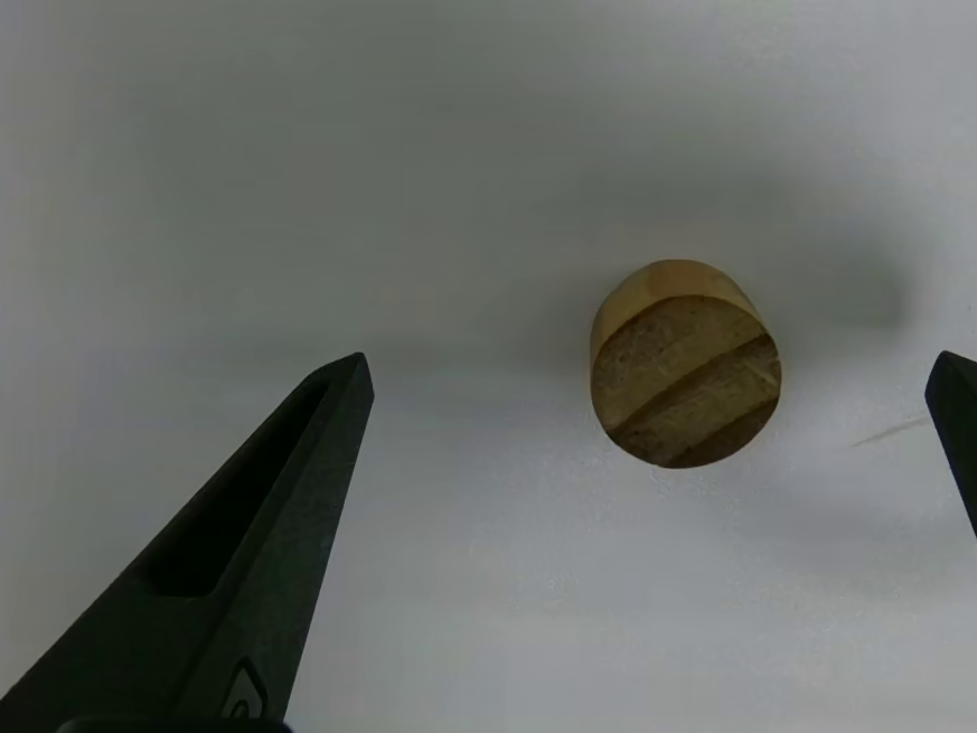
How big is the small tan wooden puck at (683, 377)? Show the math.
Real span ≈ 3.5 cm
Opposite edges: (626, 279), (729, 454)
Span in the image = √((729 − 626)² + (454 − 279)²) = 203 px
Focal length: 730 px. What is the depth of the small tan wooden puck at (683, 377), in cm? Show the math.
Distance = focal length × real span / span in the image = 730 × 3.5 / 203 = 12.6 cm
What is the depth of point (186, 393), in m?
0.14
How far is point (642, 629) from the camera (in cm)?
17.0
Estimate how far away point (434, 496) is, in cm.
15.5
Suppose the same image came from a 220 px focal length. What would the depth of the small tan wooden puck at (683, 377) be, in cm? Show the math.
Distance = focal length × real span / span in the image = 220 × 3.5 / 203 = 3.8 cm
